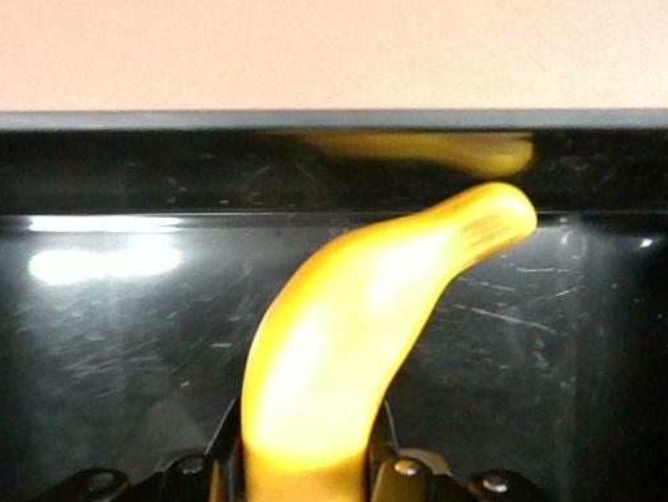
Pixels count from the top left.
Find the banana. Give the pixel, then the depth in inches. <339, 365>, 4.7 inches
Judging from the image, how far is the spot at <82, 106> from the spot at <334, 33>? Use a full sentence. The actual distance between the spot at <82, 106> and the spot at <334, 33> is close to 3.9 inches.
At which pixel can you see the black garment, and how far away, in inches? The camera can't see the black garment from here.
In this image, which is closer: the spot at <120, 415> or the spot at <345, 155>? Use a full sentence. The nearer to the camera, of the spot at <120, 415> and the spot at <345, 155>, is the spot at <345, 155>.
